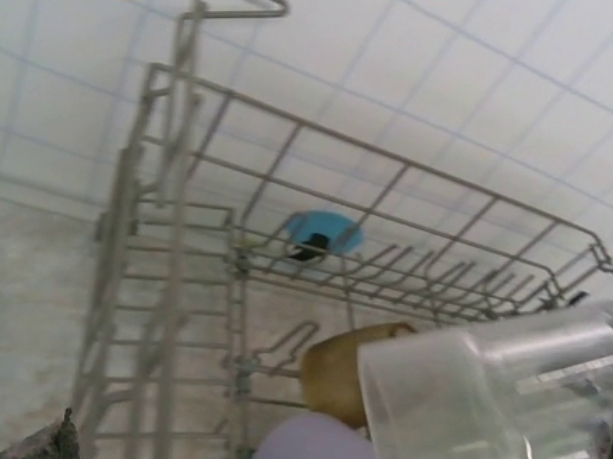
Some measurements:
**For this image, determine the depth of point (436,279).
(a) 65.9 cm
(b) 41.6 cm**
(a) 65.9 cm

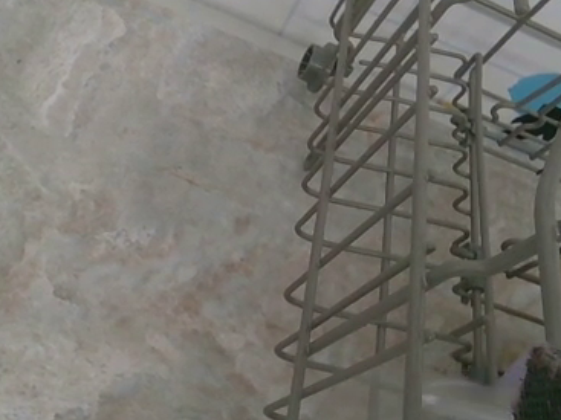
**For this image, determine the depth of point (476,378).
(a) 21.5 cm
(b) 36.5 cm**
(b) 36.5 cm

